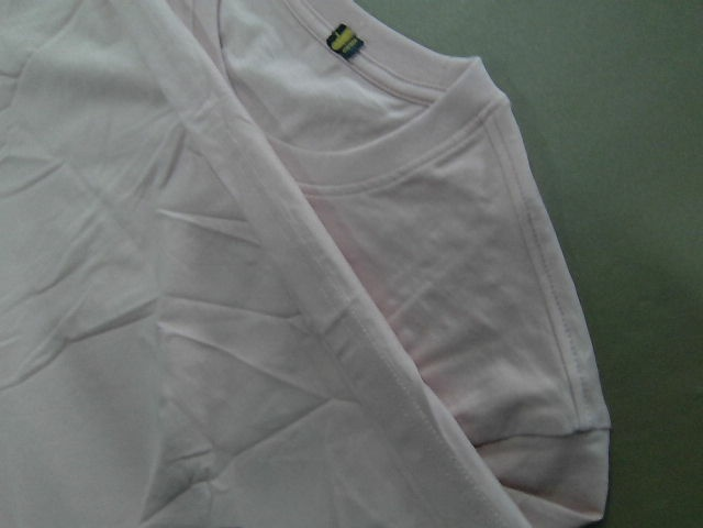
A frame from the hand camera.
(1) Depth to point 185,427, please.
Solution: roughly 24.9 centimeters
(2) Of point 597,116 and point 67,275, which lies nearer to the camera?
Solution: point 597,116
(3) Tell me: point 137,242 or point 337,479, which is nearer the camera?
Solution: point 337,479
